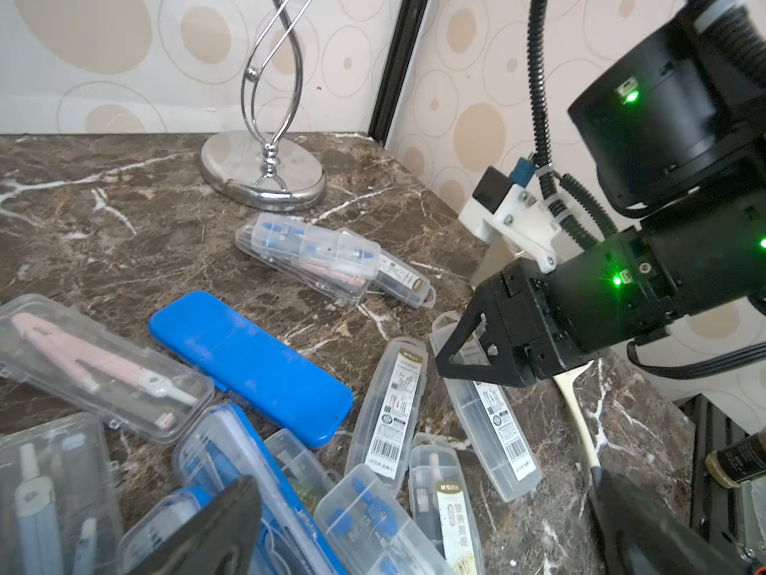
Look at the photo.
Does a leftward nudge carry the smooth opaque blue plastic case at <252, 366> toward the centre or away from the centre of the image? Answer: away from the centre
After a horizontal flip (left swapped with right), which half of the image would the smooth opaque blue plastic case at <252, 366> be in, right or left? Answer: right
